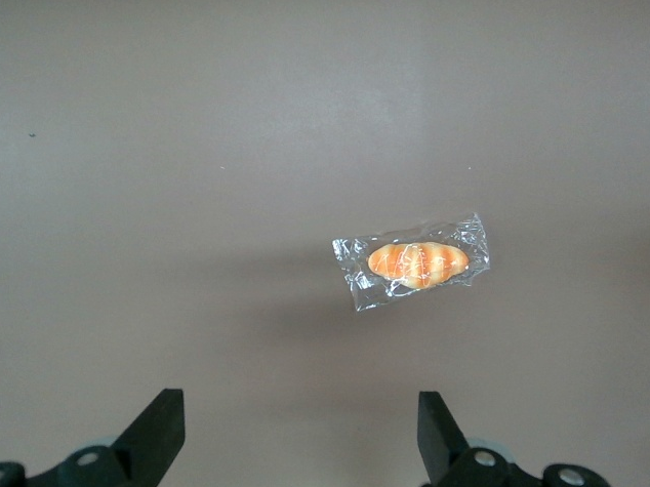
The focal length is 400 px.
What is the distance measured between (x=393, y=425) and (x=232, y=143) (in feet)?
1.561

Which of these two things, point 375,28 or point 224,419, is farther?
point 224,419

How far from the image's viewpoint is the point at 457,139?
1.730 ft

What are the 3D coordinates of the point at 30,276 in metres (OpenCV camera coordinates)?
(-0.424, 0.047, 0.570)

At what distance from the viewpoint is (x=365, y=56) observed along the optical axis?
0.513m

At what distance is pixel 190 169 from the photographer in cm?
54.2

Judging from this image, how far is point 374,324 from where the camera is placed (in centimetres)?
57.1

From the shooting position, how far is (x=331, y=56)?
514 millimetres

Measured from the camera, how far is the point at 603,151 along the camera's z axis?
525mm

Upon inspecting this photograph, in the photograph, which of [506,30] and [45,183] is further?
[45,183]

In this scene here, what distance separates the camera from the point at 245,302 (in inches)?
22.47

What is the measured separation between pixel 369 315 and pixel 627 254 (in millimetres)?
369

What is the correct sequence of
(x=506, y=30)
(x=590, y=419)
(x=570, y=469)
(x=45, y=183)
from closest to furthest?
(x=570, y=469) < (x=506, y=30) < (x=45, y=183) < (x=590, y=419)

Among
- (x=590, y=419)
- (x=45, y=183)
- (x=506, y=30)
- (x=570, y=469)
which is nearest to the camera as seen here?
(x=570, y=469)

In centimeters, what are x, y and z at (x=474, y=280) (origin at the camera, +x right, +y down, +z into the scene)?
(21.0, 5.2, 55.7)

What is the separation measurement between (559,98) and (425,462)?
0.532 meters

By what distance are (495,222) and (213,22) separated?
0.456m

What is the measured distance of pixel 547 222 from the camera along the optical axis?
1.779ft

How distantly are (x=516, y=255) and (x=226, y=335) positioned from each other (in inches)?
16.89

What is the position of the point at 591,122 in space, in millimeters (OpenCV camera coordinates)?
(350, -159, 519)

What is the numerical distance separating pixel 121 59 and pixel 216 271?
0.303 meters

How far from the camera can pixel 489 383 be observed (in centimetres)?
58.4

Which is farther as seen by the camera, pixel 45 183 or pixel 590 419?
pixel 590 419
